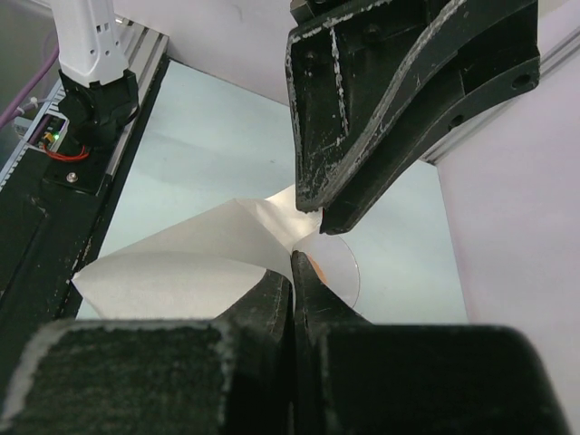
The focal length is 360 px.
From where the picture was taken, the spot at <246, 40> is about 29.0 in away.
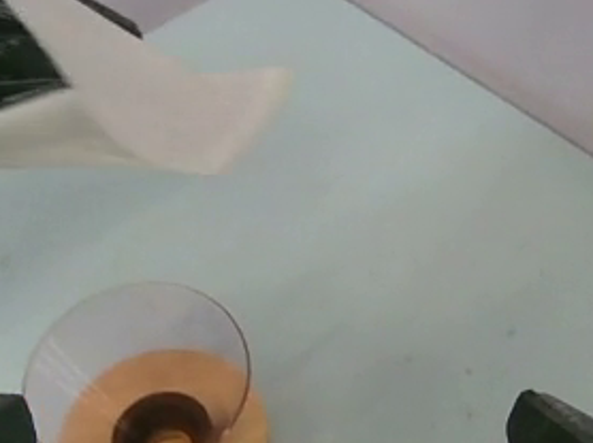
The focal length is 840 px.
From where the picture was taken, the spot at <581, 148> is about 30.6 in away.
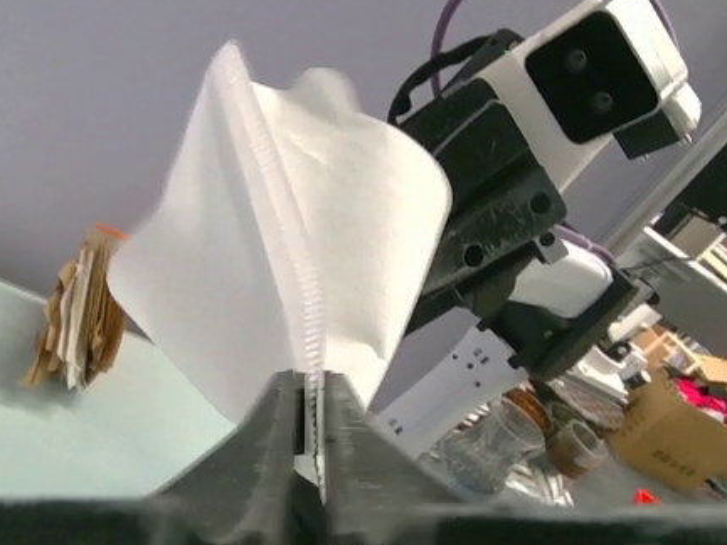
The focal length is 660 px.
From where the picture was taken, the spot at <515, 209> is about 10.0 in away.
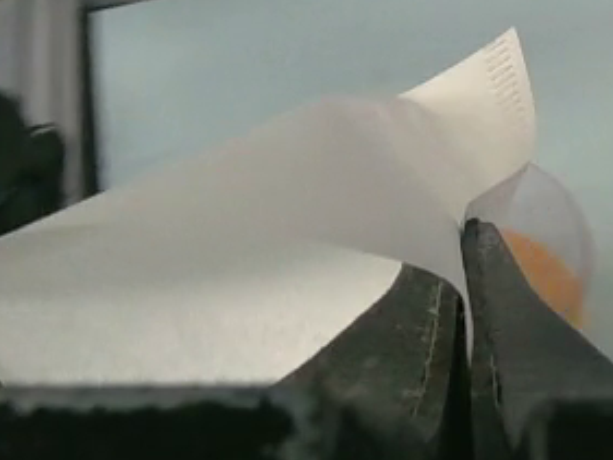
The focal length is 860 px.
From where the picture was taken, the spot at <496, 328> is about 3.7 in away.
